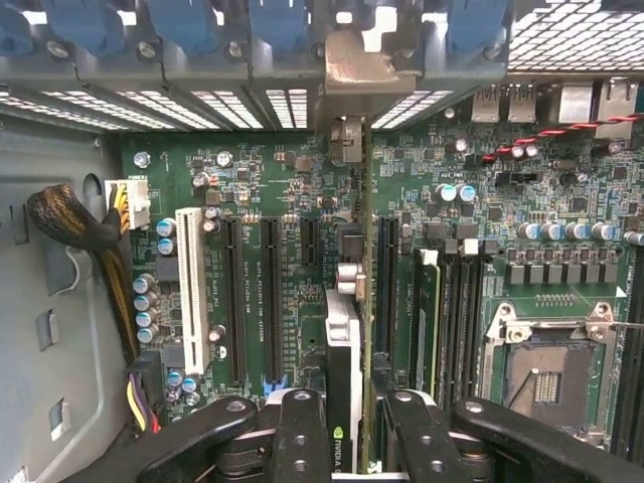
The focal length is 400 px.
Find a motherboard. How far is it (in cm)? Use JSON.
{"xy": [504, 259], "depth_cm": 21.6}
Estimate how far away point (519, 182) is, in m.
0.199
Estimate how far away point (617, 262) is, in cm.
21.8
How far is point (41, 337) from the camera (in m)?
0.152
